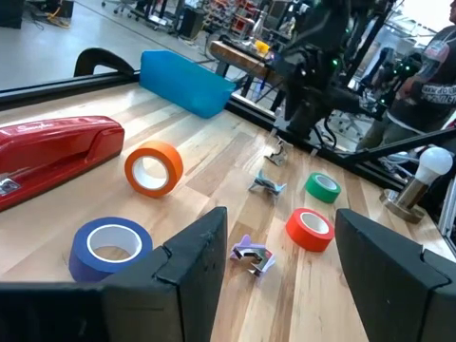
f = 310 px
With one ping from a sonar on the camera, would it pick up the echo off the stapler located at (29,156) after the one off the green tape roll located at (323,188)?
no

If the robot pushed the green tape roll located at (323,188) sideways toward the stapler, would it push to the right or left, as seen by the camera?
left

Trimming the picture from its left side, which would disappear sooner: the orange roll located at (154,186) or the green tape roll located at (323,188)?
the orange roll

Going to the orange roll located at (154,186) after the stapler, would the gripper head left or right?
right

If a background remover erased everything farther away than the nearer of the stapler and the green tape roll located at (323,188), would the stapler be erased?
no

